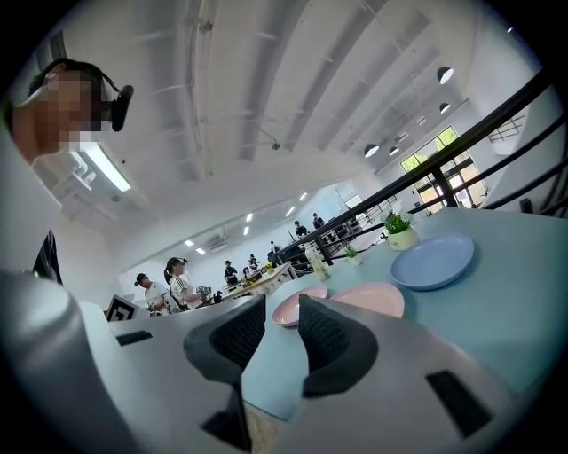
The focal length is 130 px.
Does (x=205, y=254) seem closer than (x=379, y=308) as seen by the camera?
No

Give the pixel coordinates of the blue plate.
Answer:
[432,262]

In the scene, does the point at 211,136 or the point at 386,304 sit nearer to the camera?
the point at 386,304

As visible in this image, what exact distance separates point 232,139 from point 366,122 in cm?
442.5

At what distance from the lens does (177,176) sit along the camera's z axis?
2.342m

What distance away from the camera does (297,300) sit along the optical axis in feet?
1.858

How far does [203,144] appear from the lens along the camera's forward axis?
2017mm

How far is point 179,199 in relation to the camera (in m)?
2.501

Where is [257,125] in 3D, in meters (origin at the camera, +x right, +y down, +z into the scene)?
(-0.546, -2.236, 2.428)

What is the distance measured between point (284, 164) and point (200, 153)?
2.293 m

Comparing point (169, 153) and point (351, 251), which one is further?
point (169, 153)

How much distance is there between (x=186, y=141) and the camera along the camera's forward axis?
183.5 centimetres

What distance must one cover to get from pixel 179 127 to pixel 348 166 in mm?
5429

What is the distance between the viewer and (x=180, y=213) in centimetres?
243.0

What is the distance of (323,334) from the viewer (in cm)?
6.7

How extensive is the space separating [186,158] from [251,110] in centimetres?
160.0

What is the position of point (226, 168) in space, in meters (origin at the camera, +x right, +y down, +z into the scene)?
(-1.440, -1.558, 3.086)

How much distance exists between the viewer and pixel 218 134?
85.42 inches
